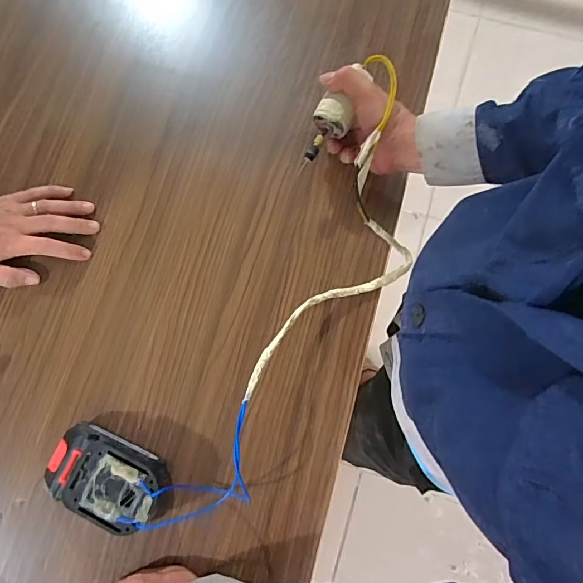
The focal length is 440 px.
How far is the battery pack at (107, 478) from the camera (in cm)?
46.0
